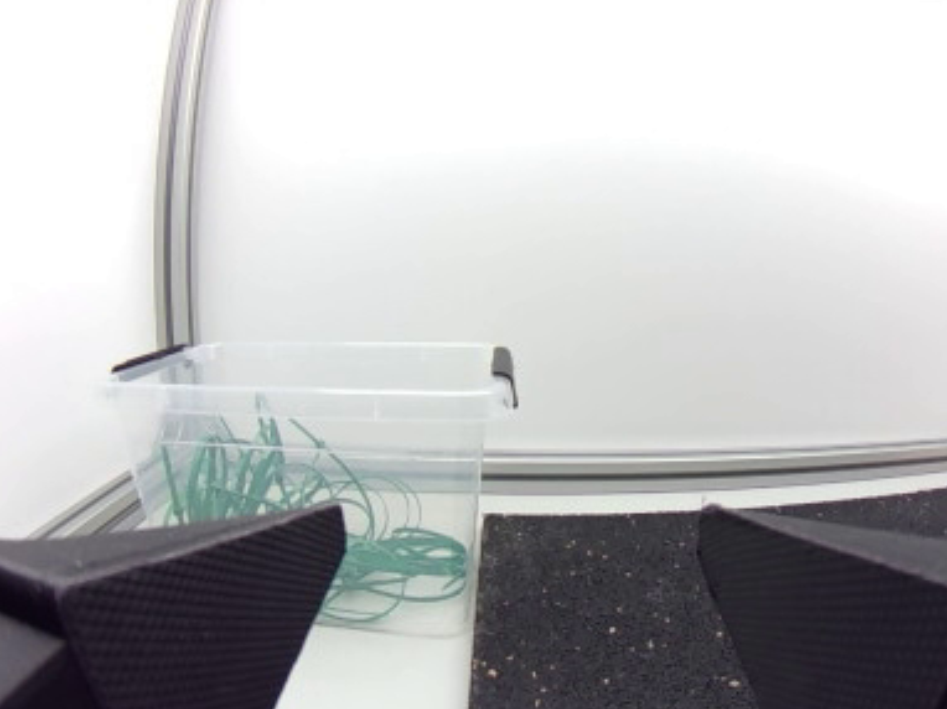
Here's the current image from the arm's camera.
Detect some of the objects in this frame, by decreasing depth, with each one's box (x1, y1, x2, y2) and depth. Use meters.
- green cable: [159, 399, 469, 625], 0.333 m
- clear plastic bin: [109, 345, 516, 635], 0.307 m

